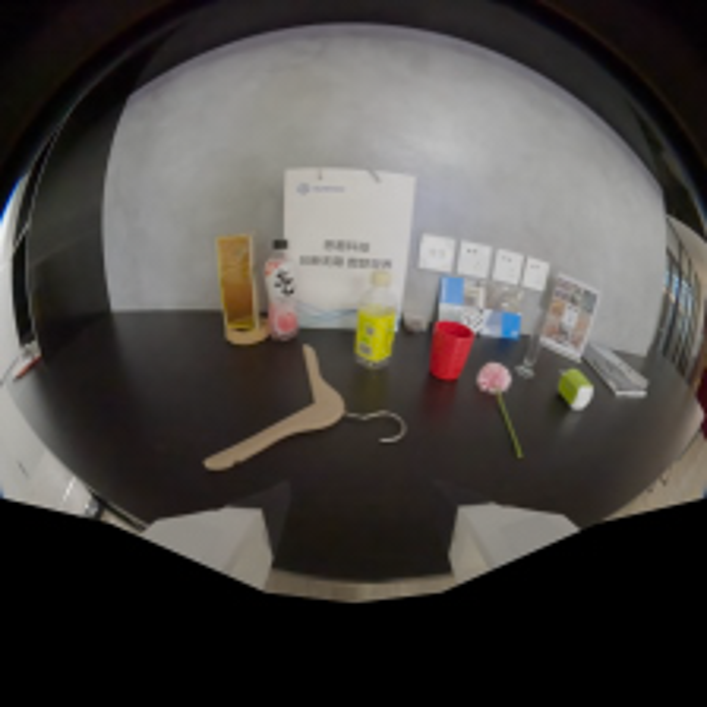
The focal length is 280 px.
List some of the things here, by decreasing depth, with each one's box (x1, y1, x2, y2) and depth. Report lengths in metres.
white sign board: [458, 240, 492, 278], 0.613 m
white sign board: [492, 249, 524, 284], 0.611 m
clear wine glass: [514, 331, 540, 379], 0.510 m
white sign board: [284, 167, 417, 328], 0.500 m
pink drink bottle: [265, 240, 300, 341], 0.487 m
pink flower: [477, 363, 511, 395], 0.446 m
yellow drink bottle: [354, 271, 398, 369], 0.444 m
red plastic cup: [429, 322, 473, 382], 0.436 m
wooden clothes hanger: [205, 344, 407, 470], 0.386 m

